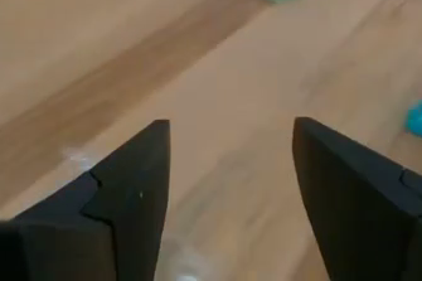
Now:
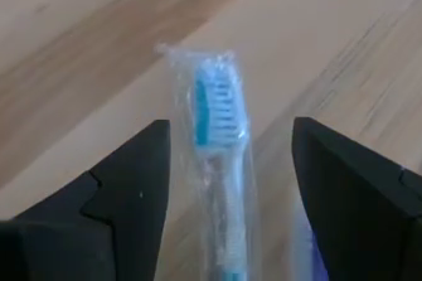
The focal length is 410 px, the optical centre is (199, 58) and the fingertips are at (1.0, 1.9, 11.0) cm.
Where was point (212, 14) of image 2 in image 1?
[117, 119]
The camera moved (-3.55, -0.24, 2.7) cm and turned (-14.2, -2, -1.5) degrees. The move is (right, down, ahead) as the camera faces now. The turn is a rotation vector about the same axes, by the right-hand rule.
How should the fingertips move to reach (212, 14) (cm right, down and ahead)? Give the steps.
Match in image 1: (117, 119)
Lens distortion: small
With the camera's turn undone = (117, 119) rotated by (14.2, 2, 1.5) degrees = (132, 15)
Disparity in x = 132 − 212 = -80 px
Pixels from centre = 132 − 199 = -67 px
Depth = (focal length × move right − pixels from centre × move ahead) / disparity = (410 × (-3.55) − (-67) × 2.7) / (-80) = (-1455.5 − (-180.9)) / (-80) = -1274.6 / (-80) = 15.9 cm
Right of the camera = (x − centre x) × depth / focal length = (212 − 199) × 15.9 / 410 = 0.5 cm
Down from the camera = (y − centre y) × depth / focal length = (14 − 58) × 15.9 / 410 = -1.7 cm
From the fingertips = (right, down, depth) − fingertips = (0.5, -1.7, 15.9) − (1.0, 1.9, 11.0) = (-0.5, -3.6, 4.9) cm
Would closing now pinch that exact spot? no
